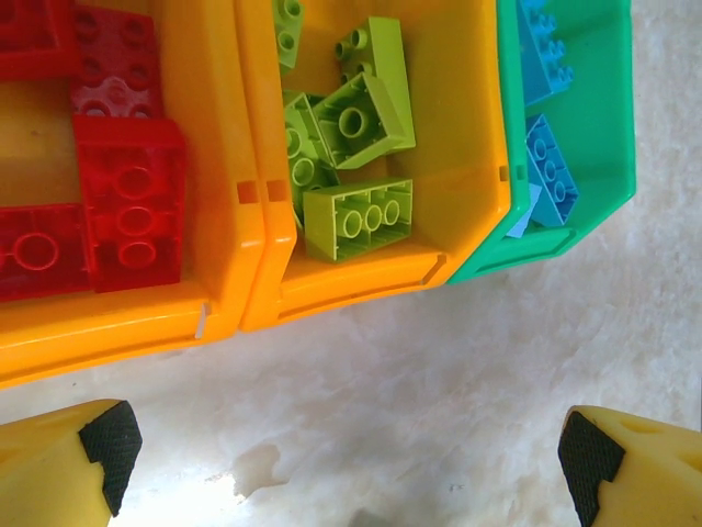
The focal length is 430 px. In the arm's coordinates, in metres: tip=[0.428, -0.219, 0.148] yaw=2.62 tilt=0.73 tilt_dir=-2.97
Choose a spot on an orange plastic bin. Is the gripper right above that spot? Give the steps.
Orange plastic bin: pixel (456, 165)
Going straight down, the gripper lands at: (211, 348)
Gap right in the picture ≈ 0.114 m
Gap up in the picture ≈ 0.083 m
Picture right, in the arm's axes = (cos(yaw), sin(yaw)) = (cos(2.62), sin(2.62)) = (-0.867, 0.498)
Picture up, in the arm's axes = (-sin(yaw), cos(yaw)) = (-0.498, -0.867)
Move = gap right * picture right + gap up * picture up = 0.114 * (-0.867, 0.498) + 0.083 * (-0.498, -0.867) = (-0.140, -0.015) m
New position = tip + move = (0.428, -0.219) + (-0.140, -0.015) = (0.288, -0.234) m
Distance to move = sqrt((-0.140)^2 + (-0.015)^2) = 0.141 m
Lined up (within 0.02 m)? 0.141 >= 0.02, so no
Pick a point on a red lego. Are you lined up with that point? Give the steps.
Red lego: pixel (129, 158)
Going straight down, the gripper lands at: (211, 348)
Gap right in the picture ≈ -0.032 m
Gap up in the picture ≈ 0.068 m
Picture right, in the arm's axes = (cos(yaw), sin(yaw)) = (cos(2.62), sin(2.62)) = (-0.867, 0.498)
Picture up, in the arm's axes = (-sin(yaw), cos(yaw)) = (-0.498, -0.867)
Move = gap right * picture right + gap up * picture up = -0.032 * (-0.867, 0.498) + 0.068 * (-0.498, -0.867) = (-0.006, -0.075) m
New position = tip + move = (0.428, -0.219) + (-0.006, -0.075) = (0.422, -0.294) m
Distance to move = sqrt((-0.006)^2 + (-0.075)^2) = 0.075 m
Lined up (within 0.02 m)? 0.075 >= 0.02, so no
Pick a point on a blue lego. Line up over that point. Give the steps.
Blue lego: pixel (550, 172)
Going straight down, the gripper lands at: (211, 348)
Gap right in the picture ≈ 0.208 m
Gap up in the picture ≈ 0.091 m
Picture right, in the arm's axes = (cos(yaw), sin(yaw)) = (cos(2.62), sin(2.62)) = (-0.867, 0.498)
Picture up, in the arm's axes = (-sin(yaw), cos(yaw)) = (-0.498, -0.867)
Move = gap right * picture right + gap up * picture up = 0.208 * (-0.867, 0.498) + 0.091 * (-0.498, -0.867) = (-0.226, 0.025) m
New position = tip + move = (0.428, -0.219) + (-0.226, 0.025) = (0.202, -0.194) m
Distance to move = sqrt((-0.226)^2 + 0.025^2) = 0.227 m
Already lined up (within 0.02 m)? 0.227 >= 0.02, so no
